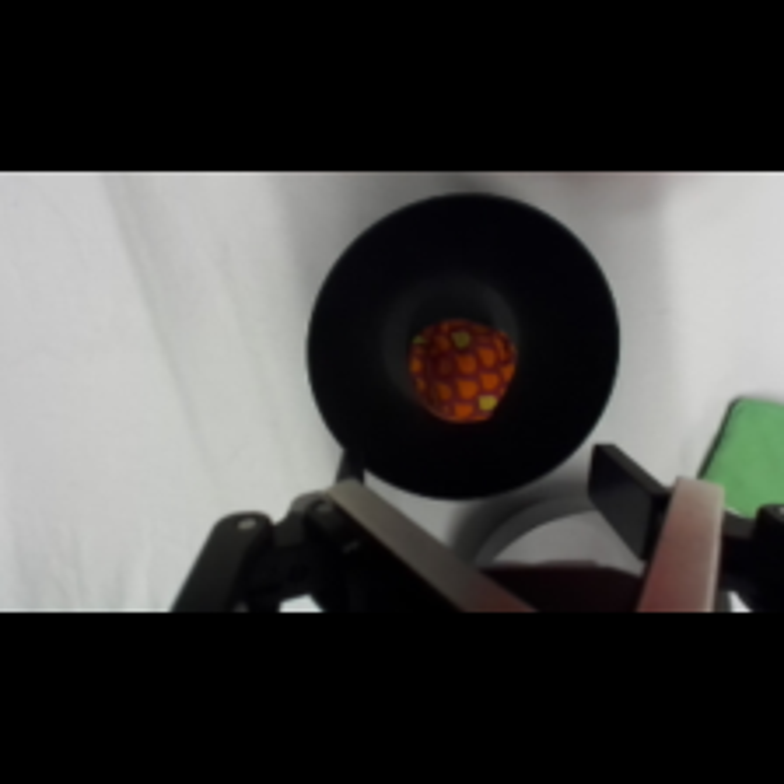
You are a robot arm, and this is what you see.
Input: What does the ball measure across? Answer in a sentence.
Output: The real width of the ball is roughly 2.7 inches.
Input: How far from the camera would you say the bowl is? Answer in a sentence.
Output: The bowl sits 11.0 inches from the camera.
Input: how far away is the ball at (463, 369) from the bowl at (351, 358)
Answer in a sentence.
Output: The estimated distance from the ball to the bowl is 2.9 inches.
